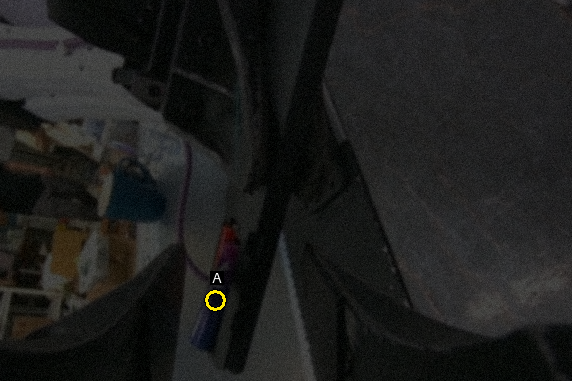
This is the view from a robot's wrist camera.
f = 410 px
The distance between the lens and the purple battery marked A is 0.145 meters.
